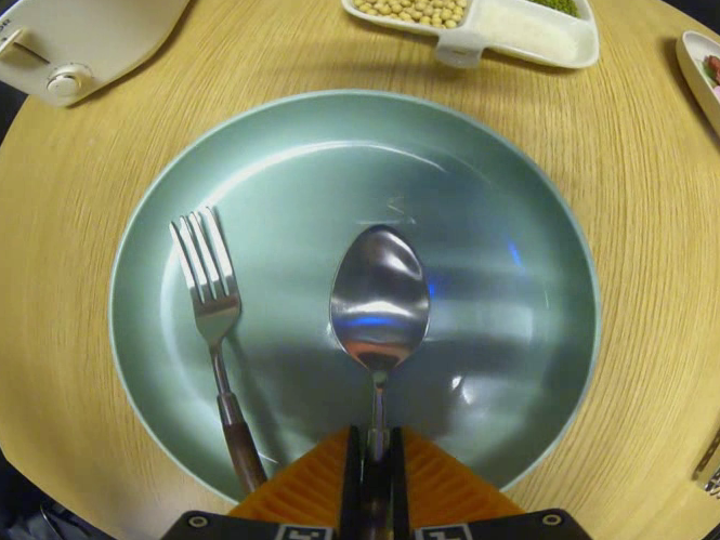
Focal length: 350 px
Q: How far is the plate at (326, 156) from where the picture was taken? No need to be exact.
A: Around 153 millimetres.
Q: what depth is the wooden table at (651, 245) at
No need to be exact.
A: Around 144 millimetres.
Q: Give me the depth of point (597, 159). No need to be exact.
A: Around 152 millimetres.
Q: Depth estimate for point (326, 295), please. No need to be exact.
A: Around 153 millimetres.
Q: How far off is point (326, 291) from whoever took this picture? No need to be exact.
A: Around 153 millimetres.
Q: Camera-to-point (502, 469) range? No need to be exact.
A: Around 122 millimetres.
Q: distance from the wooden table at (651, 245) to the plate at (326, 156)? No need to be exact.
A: Around 177 millimetres.
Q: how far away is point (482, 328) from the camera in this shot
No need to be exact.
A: Around 143 millimetres.
